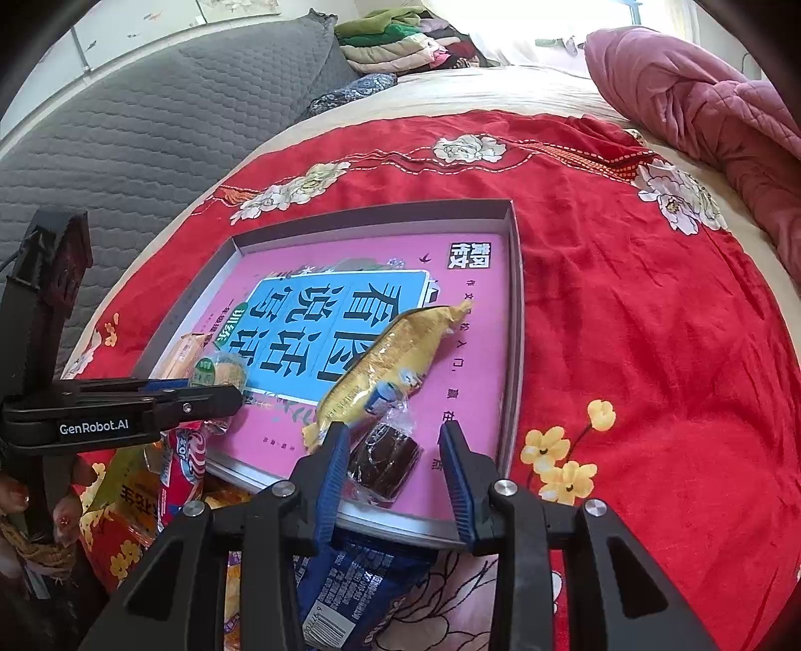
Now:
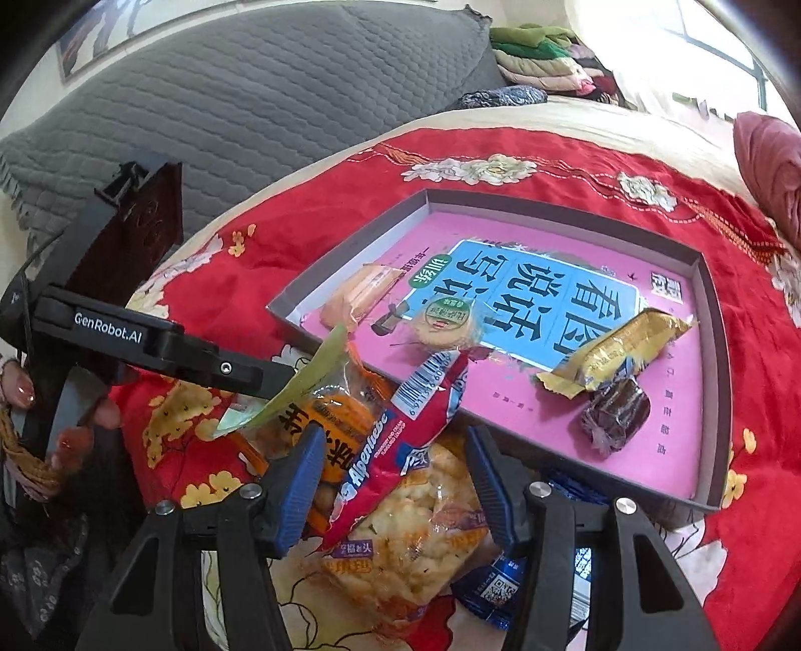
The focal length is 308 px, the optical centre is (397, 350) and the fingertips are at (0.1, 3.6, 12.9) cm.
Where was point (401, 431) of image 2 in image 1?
[166, 498]
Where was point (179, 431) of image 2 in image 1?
[97, 517]
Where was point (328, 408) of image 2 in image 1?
[143, 484]
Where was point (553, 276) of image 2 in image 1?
[330, 293]
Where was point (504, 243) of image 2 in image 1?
[294, 270]
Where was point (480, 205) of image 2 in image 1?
[276, 236]
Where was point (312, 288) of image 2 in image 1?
[148, 372]
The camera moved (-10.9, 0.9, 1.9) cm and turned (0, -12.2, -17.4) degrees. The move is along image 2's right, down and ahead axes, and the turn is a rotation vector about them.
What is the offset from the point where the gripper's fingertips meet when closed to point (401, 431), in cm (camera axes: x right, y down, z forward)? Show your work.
Same point in image 1: (166, 498)
Lens distortion: too large to triangulate
Depth by eye ≈ 11.3 cm
Right of the camera = (x − centre x) × depth ÷ focal length = (401 − 397) × 11.3 ÷ 308 = 0.1 cm
Down from the camera = (y − centre y) × depth ÷ focal length = (431 − 350) × 11.3 ÷ 308 = 3.0 cm
From the fingertips = (right, down, depth) − fingertips = (0.1, 3.0, 11.3) − (0.1, 3.6, 12.9) = (0.0, -0.6, -1.6) cm
Would closing now pinch that exact spot? yes
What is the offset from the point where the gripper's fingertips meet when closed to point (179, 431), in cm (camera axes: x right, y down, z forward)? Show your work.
Same point in image 1: (97, 517)
Lens distortion: too large to triangulate
Depth by eye ≈ 18.2 cm
Right of the camera ≈ -16.3 cm
Down from the camera ≈ 6.1 cm
From the fingertips = (right, down, depth) − fingertips = (-16.3, 6.1, 18.2) − (0.1, 3.6, 12.9) = (-16.4, 2.5, 5.3) cm
Would closing now pinch that exact spot? no
